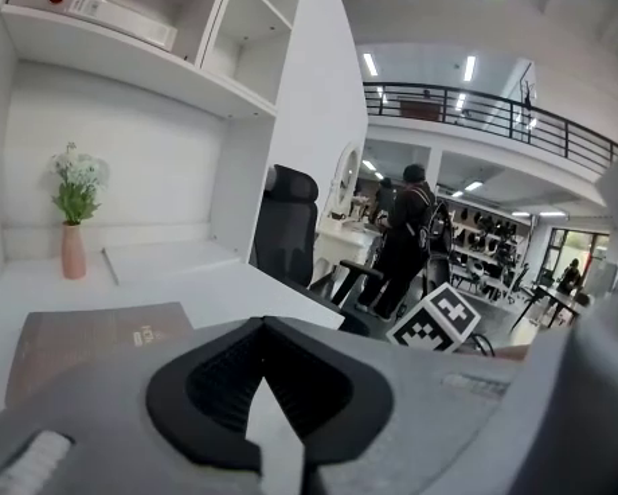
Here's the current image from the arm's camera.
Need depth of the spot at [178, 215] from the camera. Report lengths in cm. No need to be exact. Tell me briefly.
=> Measured from the camera, the spot at [178, 215] is 63cm away.
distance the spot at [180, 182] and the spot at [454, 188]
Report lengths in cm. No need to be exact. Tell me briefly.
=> The actual distance between the spot at [180, 182] and the spot at [454, 188] is close to 626cm.
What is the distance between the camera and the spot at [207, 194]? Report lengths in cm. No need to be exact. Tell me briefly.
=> The estimated depth of the spot at [207, 194] from the camera is 70cm.
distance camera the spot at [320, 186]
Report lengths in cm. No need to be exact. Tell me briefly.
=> From the viewpoint of this photo, the spot at [320, 186] is 158cm away.
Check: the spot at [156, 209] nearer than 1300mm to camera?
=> Yes
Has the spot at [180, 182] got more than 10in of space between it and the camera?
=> Yes
